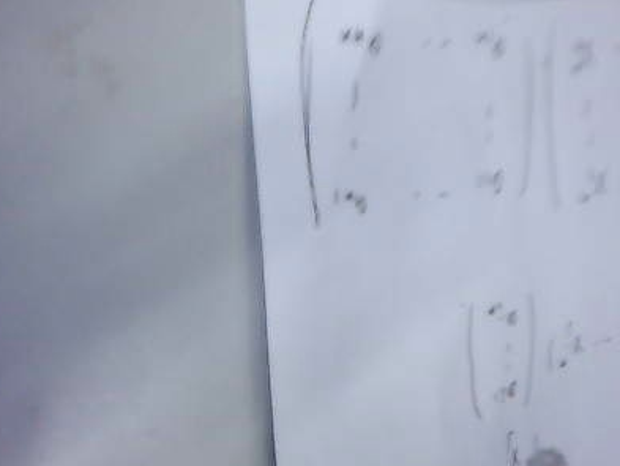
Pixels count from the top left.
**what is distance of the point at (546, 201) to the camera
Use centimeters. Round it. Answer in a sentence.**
I'd estimate 19 cm.

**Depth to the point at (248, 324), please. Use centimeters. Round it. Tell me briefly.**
Roughly 16 cm from the viewpoint.

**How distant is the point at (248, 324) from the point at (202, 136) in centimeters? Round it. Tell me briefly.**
Just about 4 cm.

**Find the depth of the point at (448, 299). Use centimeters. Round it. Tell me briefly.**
18 cm from the camera.

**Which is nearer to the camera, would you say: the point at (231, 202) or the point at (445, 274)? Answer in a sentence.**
Pretty sure it's the point at (231, 202).

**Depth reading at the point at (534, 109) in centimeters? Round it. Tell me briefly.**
19 cm.

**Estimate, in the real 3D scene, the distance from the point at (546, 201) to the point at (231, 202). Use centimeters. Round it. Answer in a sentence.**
My estimate is 9 cm.

